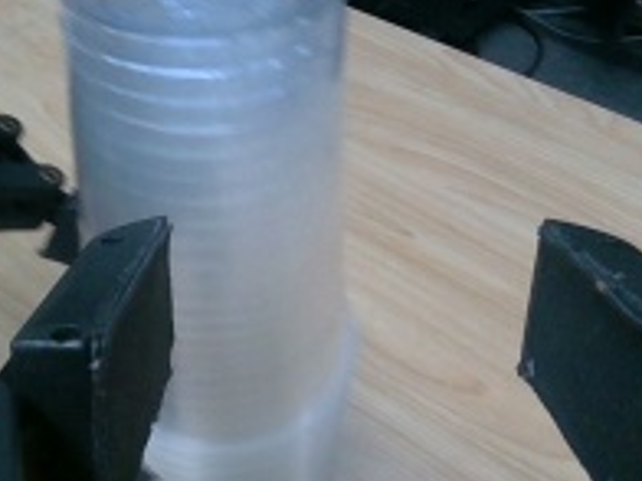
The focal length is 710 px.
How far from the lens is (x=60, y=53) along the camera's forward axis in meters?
0.475

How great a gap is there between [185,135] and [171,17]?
0.067 ft

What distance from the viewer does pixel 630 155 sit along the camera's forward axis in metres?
0.432

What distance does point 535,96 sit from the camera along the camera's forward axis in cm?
47.6

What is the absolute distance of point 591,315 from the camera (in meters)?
0.086

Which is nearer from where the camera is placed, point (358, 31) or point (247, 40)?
point (247, 40)

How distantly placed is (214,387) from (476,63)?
40.3cm

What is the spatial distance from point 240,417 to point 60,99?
330mm

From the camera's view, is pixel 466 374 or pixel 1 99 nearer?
pixel 466 374

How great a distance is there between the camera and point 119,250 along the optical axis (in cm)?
8.8

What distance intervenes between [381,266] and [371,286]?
15mm

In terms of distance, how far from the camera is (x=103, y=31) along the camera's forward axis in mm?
118

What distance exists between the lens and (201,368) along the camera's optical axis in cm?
15.3

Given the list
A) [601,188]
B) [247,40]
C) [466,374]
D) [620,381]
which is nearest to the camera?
[620,381]

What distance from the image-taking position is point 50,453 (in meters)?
0.070

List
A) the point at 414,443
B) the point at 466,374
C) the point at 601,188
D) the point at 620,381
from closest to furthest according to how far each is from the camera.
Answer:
the point at 620,381 < the point at 414,443 < the point at 466,374 < the point at 601,188

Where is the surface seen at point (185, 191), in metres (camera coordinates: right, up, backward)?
(-0.025, 0.009, -0.130)

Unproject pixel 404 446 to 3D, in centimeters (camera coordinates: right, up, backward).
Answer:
(3.1, -7.9, -27.3)

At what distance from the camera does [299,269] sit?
0.494 ft

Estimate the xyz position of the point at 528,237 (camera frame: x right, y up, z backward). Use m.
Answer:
(0.105, 0.002, -0.370)

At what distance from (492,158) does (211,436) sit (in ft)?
0.981

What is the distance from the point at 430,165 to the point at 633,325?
1.112 feet
